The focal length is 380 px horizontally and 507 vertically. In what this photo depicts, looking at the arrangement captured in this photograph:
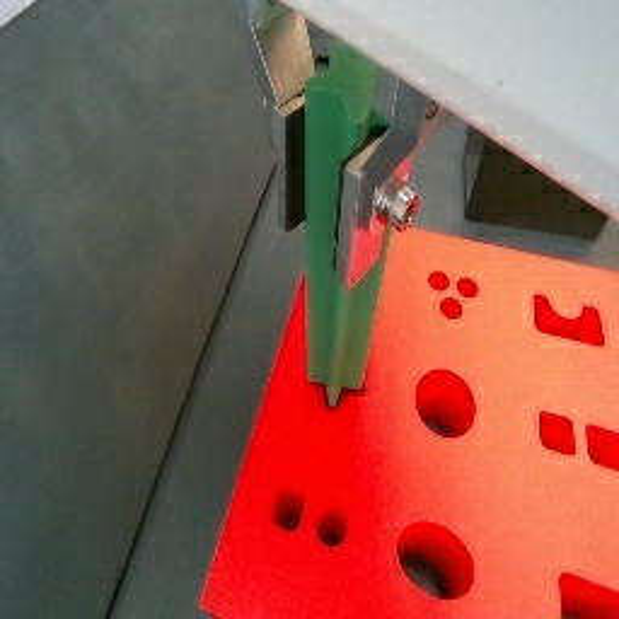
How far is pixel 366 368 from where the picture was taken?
9.59 inches

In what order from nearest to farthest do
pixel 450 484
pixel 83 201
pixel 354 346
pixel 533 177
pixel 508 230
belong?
1. pixel 354 346
2. pixel 450 484
3. pixel 83 201
4. pixel 533 177
5. pixel 508 230

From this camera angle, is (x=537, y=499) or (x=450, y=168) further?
(x=450, y=168)

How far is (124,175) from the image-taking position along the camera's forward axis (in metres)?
0.295

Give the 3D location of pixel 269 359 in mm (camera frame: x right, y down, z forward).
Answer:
(-27, 29, 312)

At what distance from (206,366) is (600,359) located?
0.277 metres

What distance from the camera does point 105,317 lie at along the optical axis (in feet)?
0.858

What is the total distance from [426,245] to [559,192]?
0.147m

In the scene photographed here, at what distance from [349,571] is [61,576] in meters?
0.164

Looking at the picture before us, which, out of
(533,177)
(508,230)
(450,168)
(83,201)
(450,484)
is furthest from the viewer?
(450,168)

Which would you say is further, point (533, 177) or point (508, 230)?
point (508, 230)

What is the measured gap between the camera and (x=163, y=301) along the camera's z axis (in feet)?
0.969

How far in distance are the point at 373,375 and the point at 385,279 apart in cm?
6.3

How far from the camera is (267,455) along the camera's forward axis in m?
0.220

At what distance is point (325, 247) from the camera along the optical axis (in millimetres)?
148

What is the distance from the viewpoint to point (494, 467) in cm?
20.8

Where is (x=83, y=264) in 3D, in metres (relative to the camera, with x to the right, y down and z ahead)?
(-0.151, -0.025, 0.259)

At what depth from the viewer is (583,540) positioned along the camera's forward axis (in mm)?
188

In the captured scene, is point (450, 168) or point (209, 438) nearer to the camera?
point (209, 438)

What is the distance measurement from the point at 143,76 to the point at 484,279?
30.8 cm

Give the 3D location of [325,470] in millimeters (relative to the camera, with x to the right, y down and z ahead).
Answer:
(13, 67, 214)

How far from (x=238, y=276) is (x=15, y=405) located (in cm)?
18.7

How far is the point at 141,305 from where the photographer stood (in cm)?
28.2
